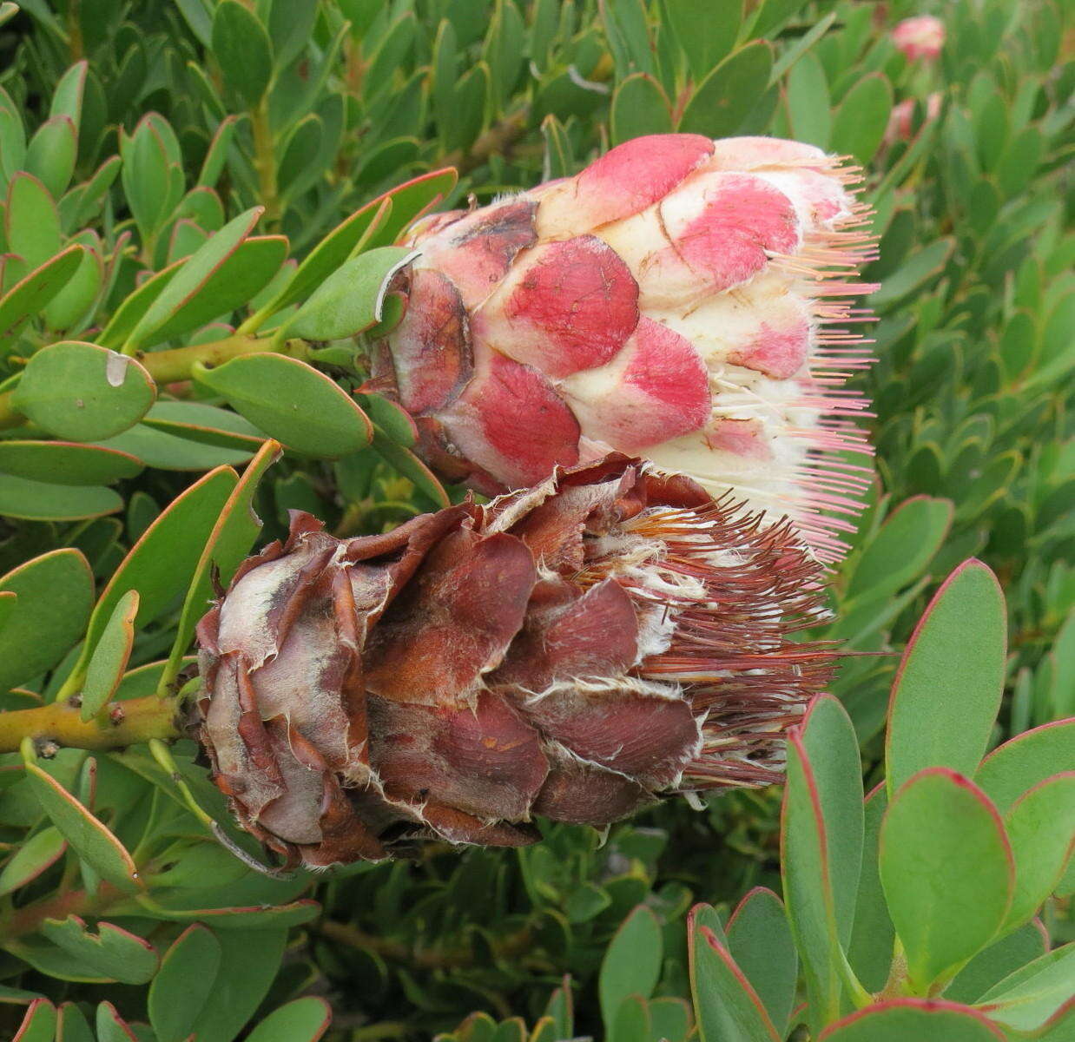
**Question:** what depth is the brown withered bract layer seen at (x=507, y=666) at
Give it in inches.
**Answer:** Around 8.6 inches

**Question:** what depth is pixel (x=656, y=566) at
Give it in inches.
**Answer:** Around 8.9 inches

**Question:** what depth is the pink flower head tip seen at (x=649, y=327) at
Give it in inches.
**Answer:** Around 10.3 inches

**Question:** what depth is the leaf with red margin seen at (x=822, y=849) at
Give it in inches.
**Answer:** Around 7.8 inches

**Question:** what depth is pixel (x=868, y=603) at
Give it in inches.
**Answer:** Around 13.9 inches

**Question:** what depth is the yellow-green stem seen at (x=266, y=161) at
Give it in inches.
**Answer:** Around 13.8 inches

